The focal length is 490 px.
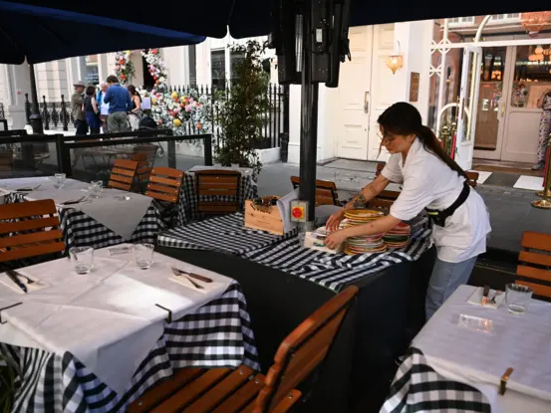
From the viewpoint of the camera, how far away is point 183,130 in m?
10.9

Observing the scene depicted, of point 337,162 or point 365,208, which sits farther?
point 337,162

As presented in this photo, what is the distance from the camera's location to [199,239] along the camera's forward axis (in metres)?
2.99

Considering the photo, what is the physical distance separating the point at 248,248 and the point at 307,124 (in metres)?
0.83

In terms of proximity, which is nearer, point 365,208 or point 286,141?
point 365,208

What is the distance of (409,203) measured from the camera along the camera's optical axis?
256 centimetres

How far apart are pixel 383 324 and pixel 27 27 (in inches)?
209

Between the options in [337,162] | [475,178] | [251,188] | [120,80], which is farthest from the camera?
[120,80]

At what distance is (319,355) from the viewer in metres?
1.94

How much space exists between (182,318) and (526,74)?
1134cm

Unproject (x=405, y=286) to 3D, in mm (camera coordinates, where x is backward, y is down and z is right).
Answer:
(-2805, 459, 747)

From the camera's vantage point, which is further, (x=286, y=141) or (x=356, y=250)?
(x=286, y=141)

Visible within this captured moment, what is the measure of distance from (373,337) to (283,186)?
5850 mm

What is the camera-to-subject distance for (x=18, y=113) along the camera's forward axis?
1667 cm

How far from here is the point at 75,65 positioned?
20.9 metres

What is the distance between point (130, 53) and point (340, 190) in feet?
34.6

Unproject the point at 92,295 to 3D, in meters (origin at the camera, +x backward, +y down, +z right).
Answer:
(-2.14, 0.38, -0.80)

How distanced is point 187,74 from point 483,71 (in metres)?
7.72

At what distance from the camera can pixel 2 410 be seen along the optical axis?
2.00m

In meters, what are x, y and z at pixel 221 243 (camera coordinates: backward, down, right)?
(-2.90, 0.22, -0.32)

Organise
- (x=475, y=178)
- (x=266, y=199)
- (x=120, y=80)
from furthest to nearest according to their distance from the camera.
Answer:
(x=120, y=80) > (x=475, y=178) > (x=266, y=199)

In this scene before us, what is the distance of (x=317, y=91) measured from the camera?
2931mm

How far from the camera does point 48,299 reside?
6.86ft
